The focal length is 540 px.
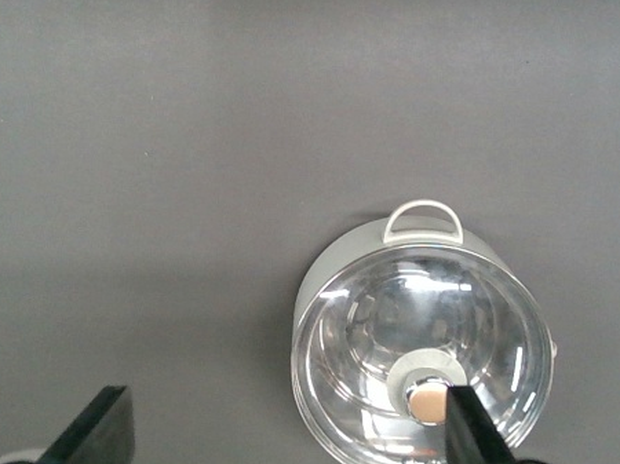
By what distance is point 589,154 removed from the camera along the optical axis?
0.569 m

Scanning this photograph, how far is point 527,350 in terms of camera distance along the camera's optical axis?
1.714 ft

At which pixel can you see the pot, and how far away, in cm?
(420, 358), 46.3 cm

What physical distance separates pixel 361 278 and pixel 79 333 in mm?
343

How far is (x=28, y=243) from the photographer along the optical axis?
0.607 meters

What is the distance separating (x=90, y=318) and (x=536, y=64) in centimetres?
57.2

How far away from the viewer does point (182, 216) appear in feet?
1.954

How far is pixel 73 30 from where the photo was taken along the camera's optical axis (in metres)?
0.557

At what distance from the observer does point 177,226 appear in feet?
1.962

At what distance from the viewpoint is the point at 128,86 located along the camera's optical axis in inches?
22.35

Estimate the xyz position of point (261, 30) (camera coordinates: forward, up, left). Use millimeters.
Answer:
(553, 211, 51)

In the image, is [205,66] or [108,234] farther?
[108,234]

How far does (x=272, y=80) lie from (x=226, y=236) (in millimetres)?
178

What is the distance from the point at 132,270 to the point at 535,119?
47.5 cm

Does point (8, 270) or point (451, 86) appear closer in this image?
point (451, 86)

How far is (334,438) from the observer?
0.506 m

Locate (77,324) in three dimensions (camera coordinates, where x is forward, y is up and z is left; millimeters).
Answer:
(626, -108, 271)

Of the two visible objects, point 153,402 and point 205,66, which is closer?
point 205,66
